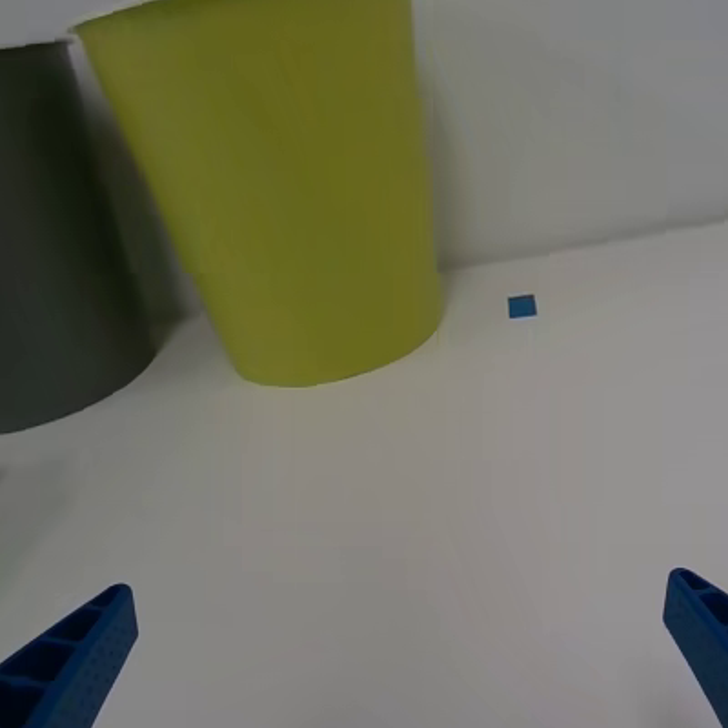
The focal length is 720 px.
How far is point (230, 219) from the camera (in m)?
0.413
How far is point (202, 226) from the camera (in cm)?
42.3
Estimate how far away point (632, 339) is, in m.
0.430
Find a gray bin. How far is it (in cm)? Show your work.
Location: (53, 303)
Edge pixels: (60, 42), (60, 415)
Size in the image = 415 - 42 = 373 px
Physical size ≈ 24.9 cm
Distance = focal length * physical size / size in the image = 720 * 24.9 / 373 = 48.1 cm
